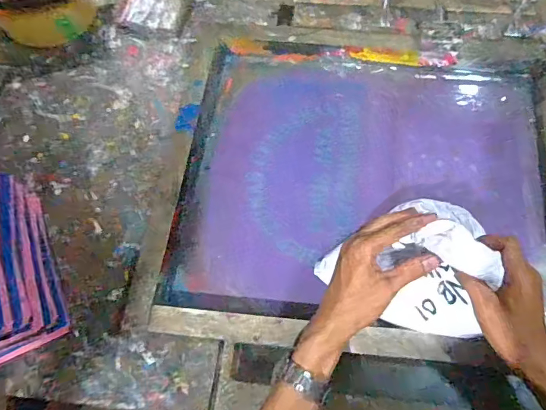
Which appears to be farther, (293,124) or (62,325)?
(293,124)

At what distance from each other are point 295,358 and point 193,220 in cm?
25.2

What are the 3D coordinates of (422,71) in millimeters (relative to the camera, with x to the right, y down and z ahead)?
(234, -208, 641)

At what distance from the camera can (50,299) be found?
557 mm

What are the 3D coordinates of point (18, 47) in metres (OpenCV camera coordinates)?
(-0.410, -0.257, 0.739)

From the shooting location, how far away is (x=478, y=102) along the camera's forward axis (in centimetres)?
61.5

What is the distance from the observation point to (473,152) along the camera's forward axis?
0.594 m

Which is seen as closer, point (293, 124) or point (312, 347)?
point (312, 347)

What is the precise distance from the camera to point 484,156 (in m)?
0.587

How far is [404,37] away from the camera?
623 millimetres

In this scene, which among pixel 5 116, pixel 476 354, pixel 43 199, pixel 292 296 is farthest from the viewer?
pixel 5 116

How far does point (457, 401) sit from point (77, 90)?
2.282 ft

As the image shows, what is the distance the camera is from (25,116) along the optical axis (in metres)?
0.702

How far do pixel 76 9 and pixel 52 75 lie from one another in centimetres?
11.6

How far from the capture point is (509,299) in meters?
0.396

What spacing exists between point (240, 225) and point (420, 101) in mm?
326

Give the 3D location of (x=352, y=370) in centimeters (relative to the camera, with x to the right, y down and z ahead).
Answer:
(9.6, 19.8, 52.1)

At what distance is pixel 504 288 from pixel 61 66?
0.725 metres

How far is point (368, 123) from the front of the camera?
631mm

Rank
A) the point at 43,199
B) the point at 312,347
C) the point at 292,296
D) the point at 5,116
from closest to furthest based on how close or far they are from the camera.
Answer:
the point at 312,347, the point at 292,296, the point at 43,199, the point at 5,116

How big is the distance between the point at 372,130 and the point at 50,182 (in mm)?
467

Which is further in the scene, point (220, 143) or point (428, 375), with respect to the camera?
point (220, 143)

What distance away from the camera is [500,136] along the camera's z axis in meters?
0.596
